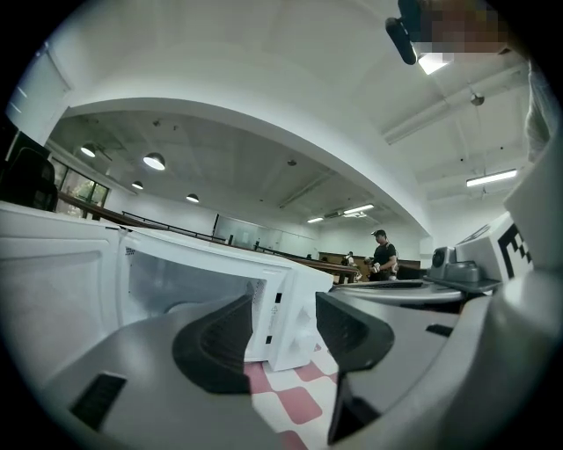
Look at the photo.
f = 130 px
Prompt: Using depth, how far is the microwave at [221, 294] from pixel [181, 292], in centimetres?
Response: 14.3 centimetres.

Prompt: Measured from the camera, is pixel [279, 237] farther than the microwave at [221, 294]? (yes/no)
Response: Yes.

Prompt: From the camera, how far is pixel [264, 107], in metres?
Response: 1.072 metres.

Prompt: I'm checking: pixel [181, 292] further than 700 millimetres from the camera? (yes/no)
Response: No.

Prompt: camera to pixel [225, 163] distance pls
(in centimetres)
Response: 370.7 centimetres.

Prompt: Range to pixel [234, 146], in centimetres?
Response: 294.3 centimetres.

